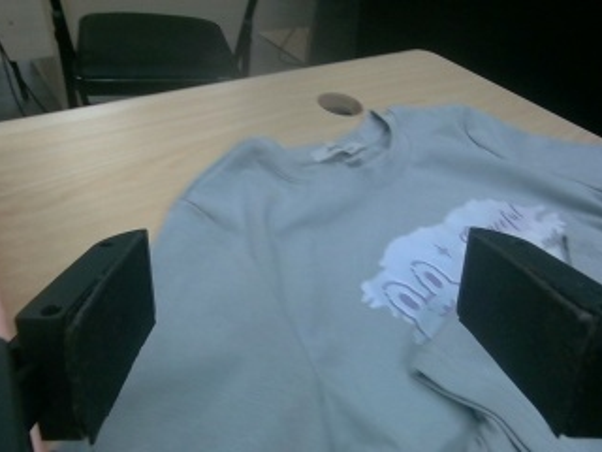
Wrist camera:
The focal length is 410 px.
Next: the point at [217, 226] or the point at [46, 400], which is closer to the camera? Use a full sentence. Of the point at [46, 400] and the point at [217, 226], the one nearer the lens is the point at [46, 400].
Is it the point at [202, 40] or the point at [202, 249] that's farther from the camera? Use a full sentence. Between the point at [202, 40] and the point at [202, 249], the greater distance from the camera belongs to the point at [202, 40].
So how far away from us is the point at [192, 49] in this picture? Answer in cm. Use a full sentence. The camera sees the point at [192, 49] at a depth of 100.8 centimetres.
Measure the point at [202, 249] to the point at [217, 226], straight line. Answer in cm. Use a full sentence. The point at [202, 249] and the point at [217, 226] sit about 2.0 centimetres from each other.
Does the point at [189, 424] fall at a range of less than 9 centimetres from the camera? No
I want to know how far the point at [202, 40] is from the point at [46, 400]. Answer in cm. Use a full sentence. Going straight from the point at [202, 40] to the point at [46, 400] covers 114.3 centimetres.
Find the distance between the point at [153, 83] and the camera. Answer in cm. Use a full sentence. In camera coordinates, the point at [153, 83] has a depth of 91.7 centimetres.
